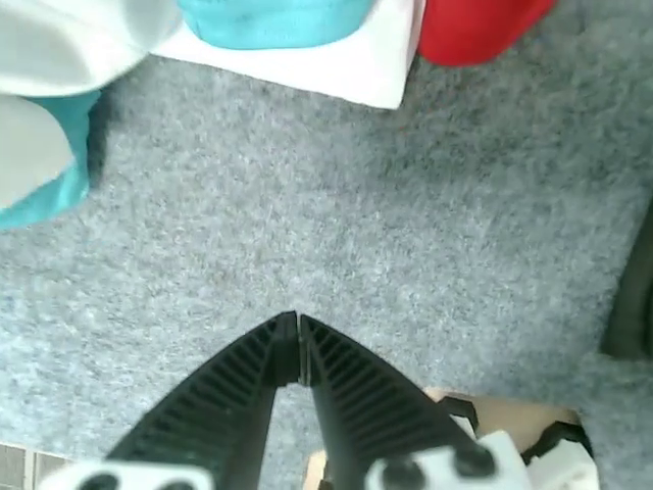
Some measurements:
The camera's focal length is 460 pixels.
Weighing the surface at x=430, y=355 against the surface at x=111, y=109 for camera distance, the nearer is the surface at x=111, y=109.
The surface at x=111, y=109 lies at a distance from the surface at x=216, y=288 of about 80 millimetres.
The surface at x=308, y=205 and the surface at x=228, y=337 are 70 millimetres apart.
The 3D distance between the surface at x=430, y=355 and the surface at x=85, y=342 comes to 152 millimetres.
